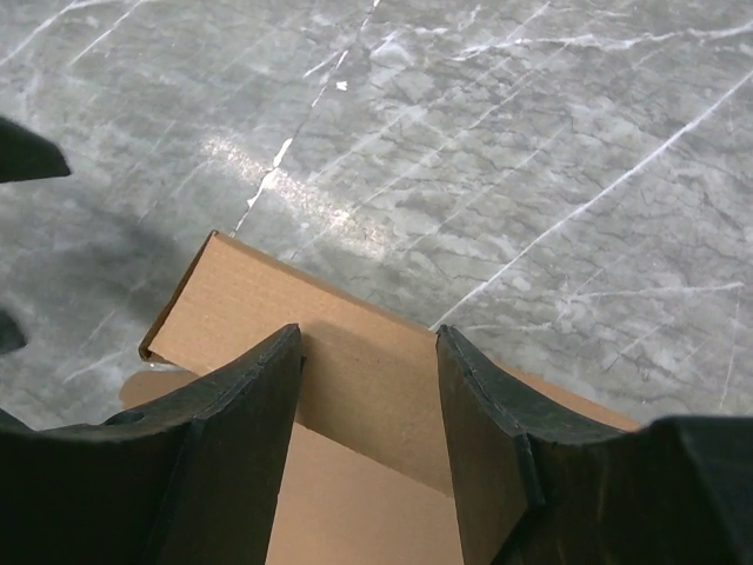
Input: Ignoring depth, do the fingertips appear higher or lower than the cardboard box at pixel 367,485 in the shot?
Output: Higher.
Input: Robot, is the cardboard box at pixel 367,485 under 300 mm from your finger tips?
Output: Yes.
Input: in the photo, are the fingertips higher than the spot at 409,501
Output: Yes.
